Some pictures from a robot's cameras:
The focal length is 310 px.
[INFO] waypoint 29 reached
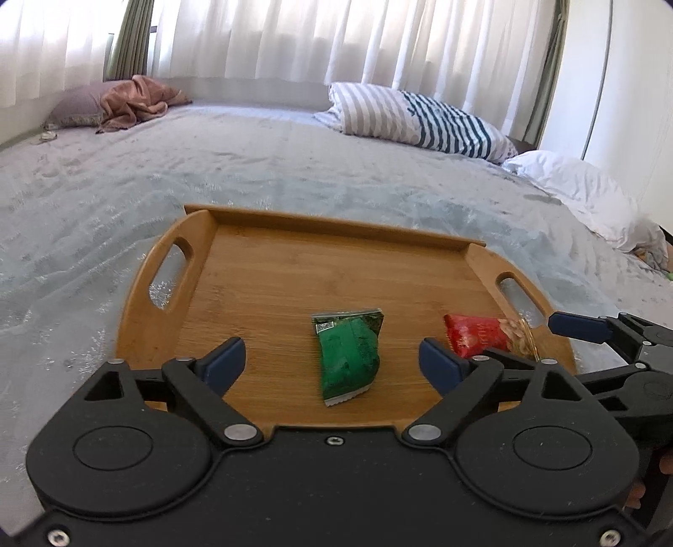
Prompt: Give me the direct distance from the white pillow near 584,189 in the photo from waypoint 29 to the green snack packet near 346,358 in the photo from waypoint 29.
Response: Somewhere around 49.4 inches.

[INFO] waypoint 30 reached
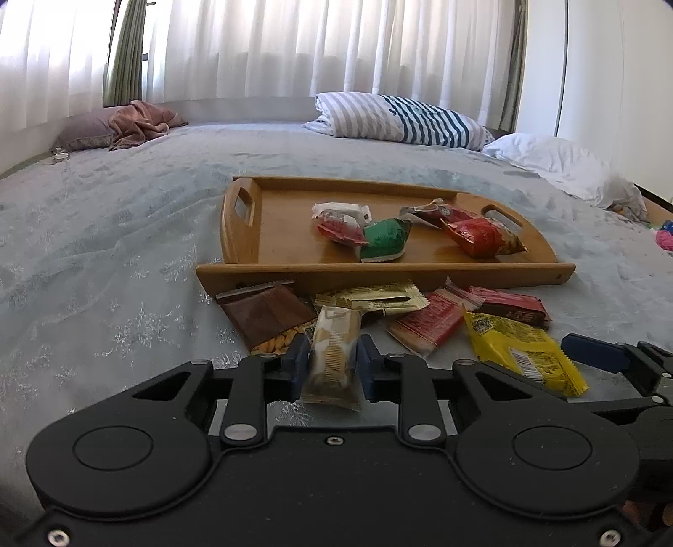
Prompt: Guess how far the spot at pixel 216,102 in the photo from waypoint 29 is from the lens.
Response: Estimated at 53.1 inches.

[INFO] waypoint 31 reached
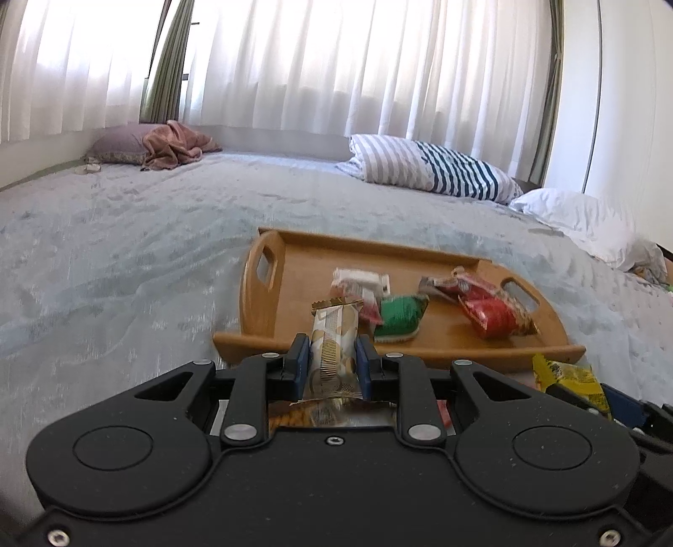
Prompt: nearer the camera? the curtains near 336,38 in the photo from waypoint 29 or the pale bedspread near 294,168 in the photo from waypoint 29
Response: The pale bedspread, it seems.

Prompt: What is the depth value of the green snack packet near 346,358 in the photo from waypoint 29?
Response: Roughly 7.4 inches.

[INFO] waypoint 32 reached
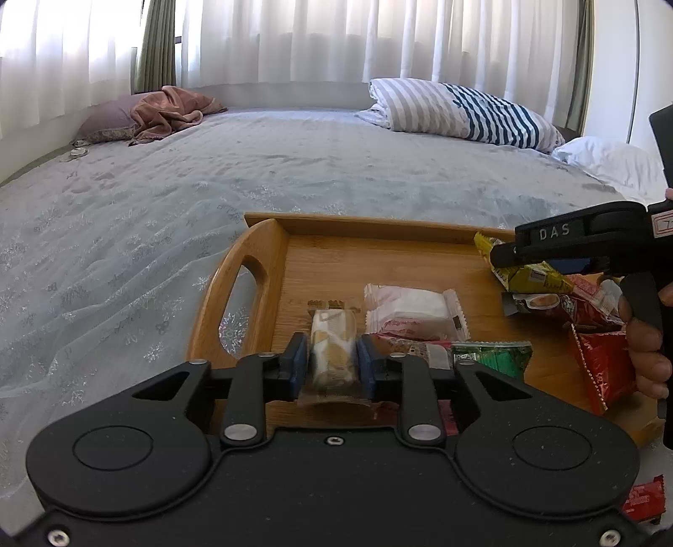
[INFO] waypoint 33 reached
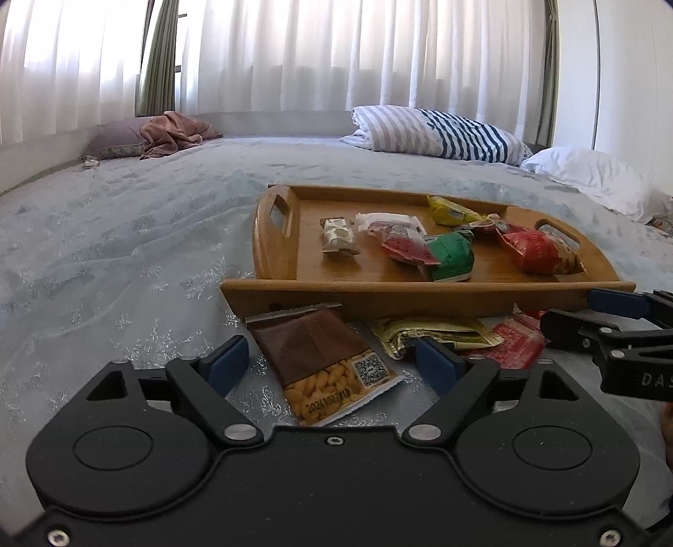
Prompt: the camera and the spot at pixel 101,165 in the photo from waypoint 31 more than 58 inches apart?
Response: no

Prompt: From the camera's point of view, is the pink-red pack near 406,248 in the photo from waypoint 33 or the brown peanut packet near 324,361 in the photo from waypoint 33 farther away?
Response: Farther: the pink-red pack

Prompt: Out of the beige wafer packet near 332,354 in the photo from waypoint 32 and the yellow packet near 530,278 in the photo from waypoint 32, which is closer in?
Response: Pretty sure it's the beige wafer packet.

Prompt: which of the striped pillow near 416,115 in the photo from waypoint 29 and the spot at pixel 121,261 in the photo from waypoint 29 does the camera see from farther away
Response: That would be the striped pillow near 416,115 in the photo from waypoint 29.

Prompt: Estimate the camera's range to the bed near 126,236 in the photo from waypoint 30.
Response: Roughly 10.3 inches from the viewpoint.

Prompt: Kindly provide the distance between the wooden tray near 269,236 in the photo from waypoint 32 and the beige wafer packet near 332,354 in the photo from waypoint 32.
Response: About 5.6 inches, straight-line.

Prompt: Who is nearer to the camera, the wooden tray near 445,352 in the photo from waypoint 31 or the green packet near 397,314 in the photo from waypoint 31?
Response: I'd say the wooden tray.

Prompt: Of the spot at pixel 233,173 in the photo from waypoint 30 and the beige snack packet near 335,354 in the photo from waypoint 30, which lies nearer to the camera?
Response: Should be the beige snack packet near 335,354 in the photo from waypoint 30.

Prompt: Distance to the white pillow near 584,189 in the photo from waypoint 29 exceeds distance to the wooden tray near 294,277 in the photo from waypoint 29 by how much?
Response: My estimate is 24.9 inches.

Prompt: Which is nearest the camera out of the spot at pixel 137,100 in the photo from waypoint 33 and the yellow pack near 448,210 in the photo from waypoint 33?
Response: That's the yellow pack near 448,210 in the photo from waypoint 33.

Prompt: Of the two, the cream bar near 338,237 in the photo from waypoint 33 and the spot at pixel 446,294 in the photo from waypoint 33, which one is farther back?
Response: I'd go with the cream bar near 338,237 in the photo from waypoint 33.

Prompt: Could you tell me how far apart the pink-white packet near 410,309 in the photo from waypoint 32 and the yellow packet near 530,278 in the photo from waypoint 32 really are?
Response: Roughly 4.1 inches in a straight line.

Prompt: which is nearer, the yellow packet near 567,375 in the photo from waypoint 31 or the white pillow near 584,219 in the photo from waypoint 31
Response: Closer: the yellow packet

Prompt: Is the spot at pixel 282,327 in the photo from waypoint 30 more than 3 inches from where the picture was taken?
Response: yes

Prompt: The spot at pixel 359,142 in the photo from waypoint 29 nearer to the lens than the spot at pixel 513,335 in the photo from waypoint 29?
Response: no

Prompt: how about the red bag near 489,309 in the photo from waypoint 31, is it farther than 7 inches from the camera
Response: yes

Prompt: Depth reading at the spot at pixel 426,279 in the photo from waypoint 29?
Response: It's about 12.5 inches away.

